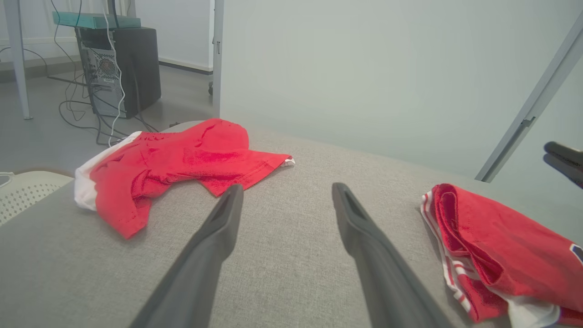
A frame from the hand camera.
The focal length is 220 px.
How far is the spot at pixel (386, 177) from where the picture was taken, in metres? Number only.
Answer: 0.389
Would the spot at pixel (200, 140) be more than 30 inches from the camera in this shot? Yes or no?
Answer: No
